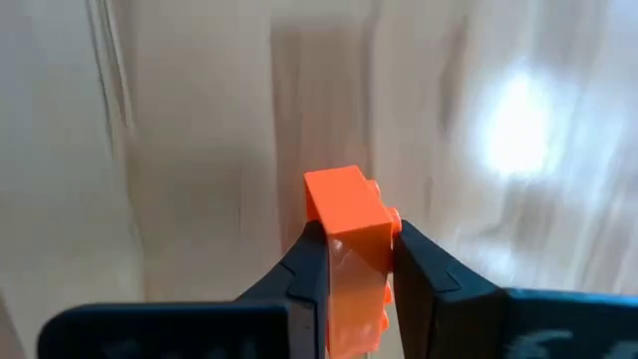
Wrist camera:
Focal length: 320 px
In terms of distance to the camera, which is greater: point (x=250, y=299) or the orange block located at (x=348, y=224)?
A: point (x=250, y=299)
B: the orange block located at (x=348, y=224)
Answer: B
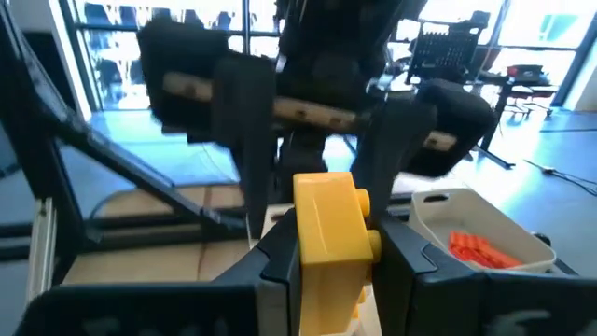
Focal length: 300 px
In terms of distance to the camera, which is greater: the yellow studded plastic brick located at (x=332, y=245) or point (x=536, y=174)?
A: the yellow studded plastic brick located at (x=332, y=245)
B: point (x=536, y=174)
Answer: B
